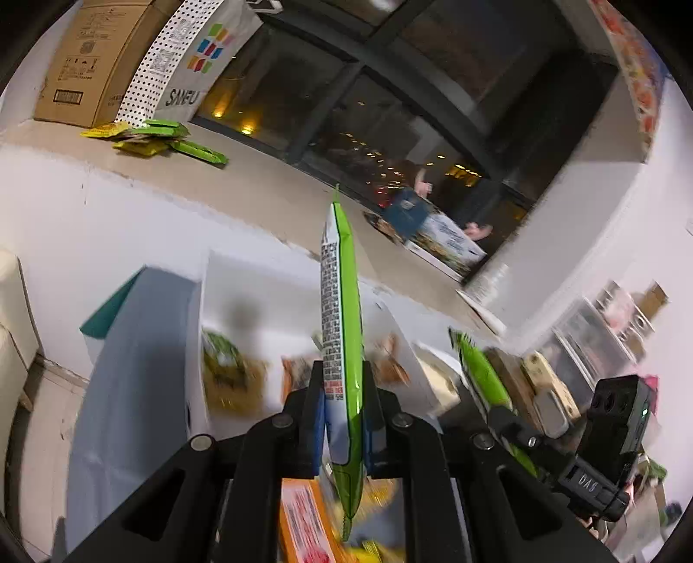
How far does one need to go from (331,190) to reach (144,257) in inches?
24.33

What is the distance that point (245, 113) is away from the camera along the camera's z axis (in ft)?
2.144

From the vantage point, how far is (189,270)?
1.207 feet

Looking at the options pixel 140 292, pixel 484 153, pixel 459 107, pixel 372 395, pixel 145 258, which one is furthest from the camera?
pixel 484 153

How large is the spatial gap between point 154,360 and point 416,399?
0.336 metres

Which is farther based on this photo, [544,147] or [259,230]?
[544,147]

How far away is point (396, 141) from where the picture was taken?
795 mm

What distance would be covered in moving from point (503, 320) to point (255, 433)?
881mm

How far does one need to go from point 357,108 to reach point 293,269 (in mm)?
658

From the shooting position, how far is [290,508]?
20.5cm

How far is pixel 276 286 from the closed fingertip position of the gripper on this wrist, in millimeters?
236

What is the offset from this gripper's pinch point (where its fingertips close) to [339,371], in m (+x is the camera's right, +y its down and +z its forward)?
(0.000, -0.008, -0.035)

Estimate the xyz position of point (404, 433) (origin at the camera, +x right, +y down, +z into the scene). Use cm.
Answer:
(1.9, 3.9, 7.0)

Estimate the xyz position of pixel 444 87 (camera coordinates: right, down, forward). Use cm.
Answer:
(36.1, -74.6, 66.2)

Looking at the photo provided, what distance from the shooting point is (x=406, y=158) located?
0.841m

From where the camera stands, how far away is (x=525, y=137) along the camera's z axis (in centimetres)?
77.3

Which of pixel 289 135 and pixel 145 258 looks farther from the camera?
pixel 289 135

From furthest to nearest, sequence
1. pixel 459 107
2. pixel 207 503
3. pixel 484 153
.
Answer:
pixel 484 153 > pixel 459 107 > pixel 207 503

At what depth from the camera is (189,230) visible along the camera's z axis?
0.326 metres

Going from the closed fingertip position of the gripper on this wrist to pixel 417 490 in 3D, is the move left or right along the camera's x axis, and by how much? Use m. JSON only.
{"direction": "right", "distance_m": 0.018}

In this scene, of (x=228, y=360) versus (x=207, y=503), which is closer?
(x=207, y=503)

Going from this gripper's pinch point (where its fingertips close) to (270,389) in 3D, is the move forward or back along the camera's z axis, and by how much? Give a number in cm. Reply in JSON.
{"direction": "forward", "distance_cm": 19.3}

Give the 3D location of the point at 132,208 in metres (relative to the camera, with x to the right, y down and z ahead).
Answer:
(-0.300, -0.131, 0.279)

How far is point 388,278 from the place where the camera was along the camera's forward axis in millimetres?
504

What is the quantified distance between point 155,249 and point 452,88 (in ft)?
3.341

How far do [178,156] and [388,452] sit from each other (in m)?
0.542

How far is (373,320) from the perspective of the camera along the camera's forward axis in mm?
447
